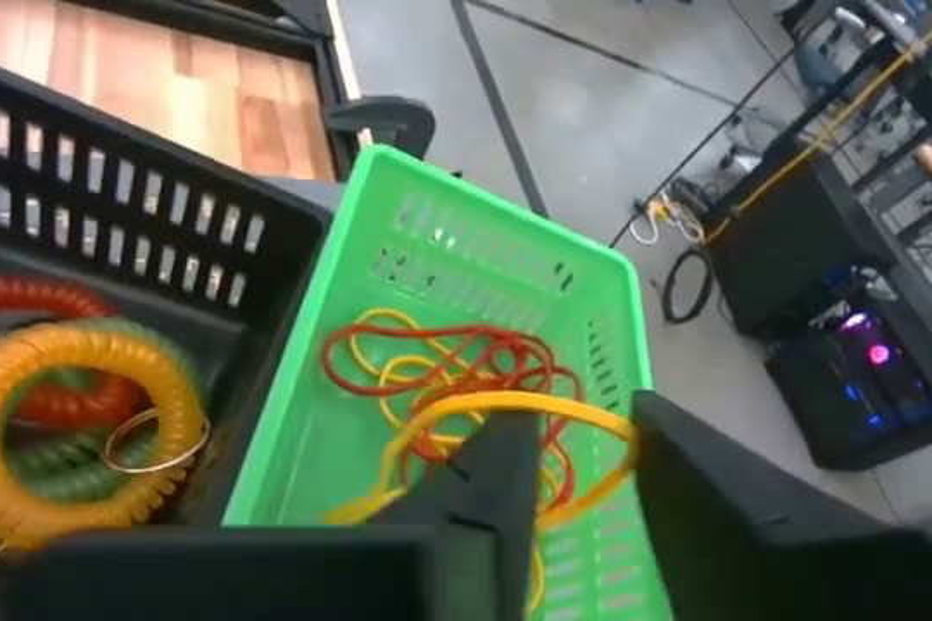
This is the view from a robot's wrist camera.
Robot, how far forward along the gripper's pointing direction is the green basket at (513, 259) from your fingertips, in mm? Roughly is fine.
122 mm
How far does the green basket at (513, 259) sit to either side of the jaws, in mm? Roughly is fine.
left by 22 mm
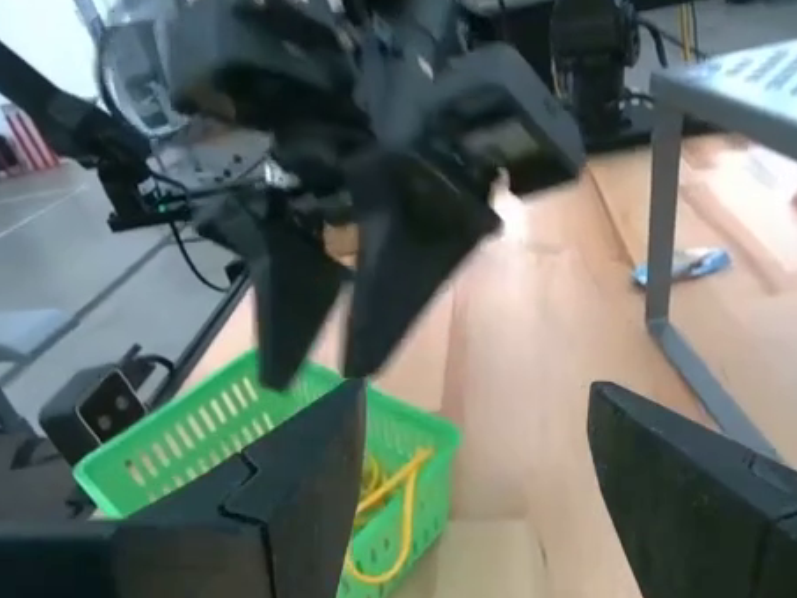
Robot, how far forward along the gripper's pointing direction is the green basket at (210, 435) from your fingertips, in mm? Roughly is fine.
165 mm
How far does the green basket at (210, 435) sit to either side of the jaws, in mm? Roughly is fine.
left by 131 mm
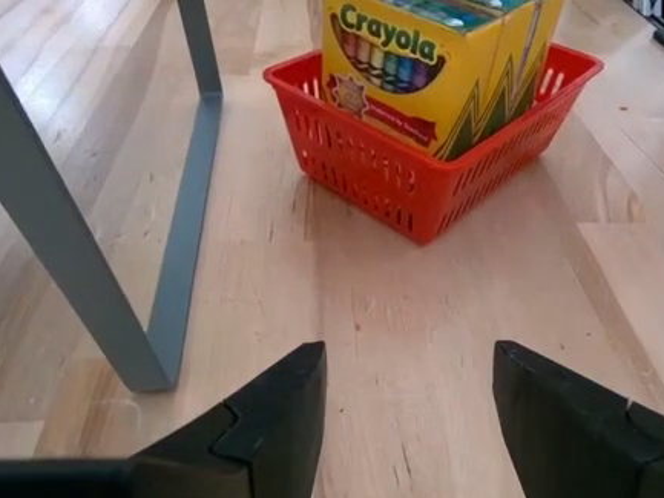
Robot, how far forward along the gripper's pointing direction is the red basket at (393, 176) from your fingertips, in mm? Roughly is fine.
131 mm
